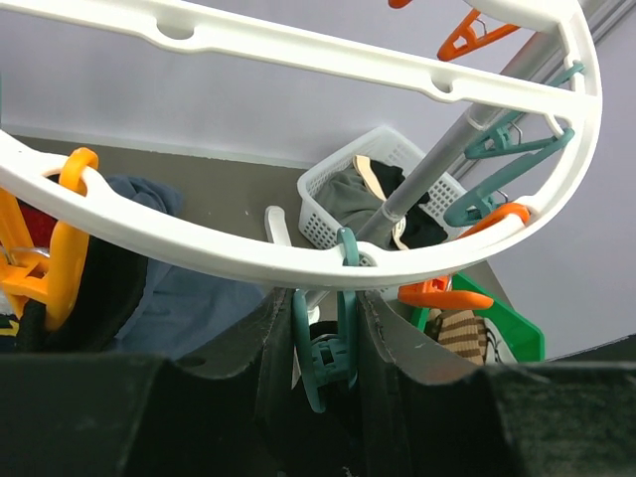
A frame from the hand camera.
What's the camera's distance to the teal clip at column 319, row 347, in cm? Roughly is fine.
12 cm

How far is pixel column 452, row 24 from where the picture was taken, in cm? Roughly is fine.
64 cm

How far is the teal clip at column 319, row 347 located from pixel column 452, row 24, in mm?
682 mm

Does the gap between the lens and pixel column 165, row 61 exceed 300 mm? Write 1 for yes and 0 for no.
1

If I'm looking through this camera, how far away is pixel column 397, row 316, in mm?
105 mm

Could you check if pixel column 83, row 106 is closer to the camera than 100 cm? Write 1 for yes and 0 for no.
1

